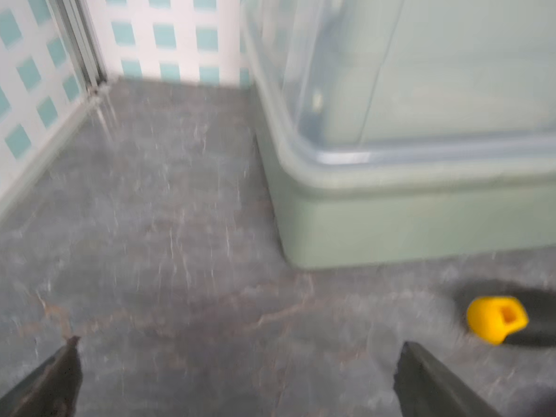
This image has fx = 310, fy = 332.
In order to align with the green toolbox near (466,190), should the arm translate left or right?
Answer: Right.
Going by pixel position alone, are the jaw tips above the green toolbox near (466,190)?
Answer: No.
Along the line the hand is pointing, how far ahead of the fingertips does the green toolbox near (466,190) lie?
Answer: 77 millimeters.
